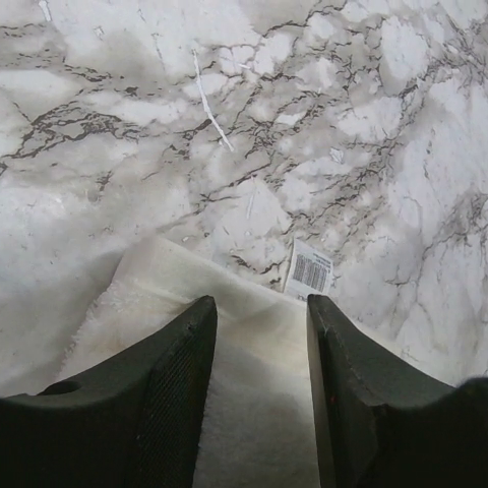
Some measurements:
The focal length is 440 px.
| the barcode label seen at 308,280 side-to-side offset | 2.1cm right |
| fingertips to the barcode label seen at 308,280 along approach axis | 4.5cm |
